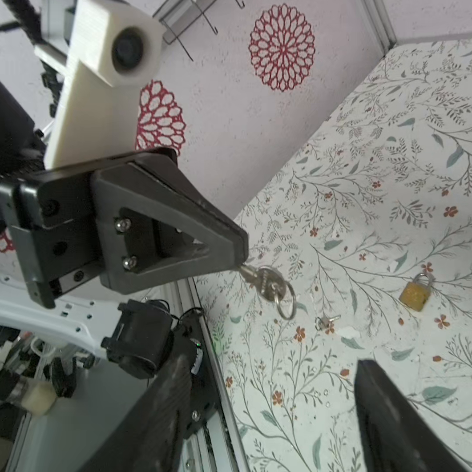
> If we want the small loose key at [327, 321] and the brass padlock at [417, 293] less likely to touch, which way should the small loose key at [327, 321] be nudged sideways in the picture, right or left?
Left
> With x growing to the right, is centre_x minus the brass padlock at [417, 293]'s x less than zero?
Yes
> To hide the small loose key at [327, 321], which half of the photo should you cover, the right or left?
Right
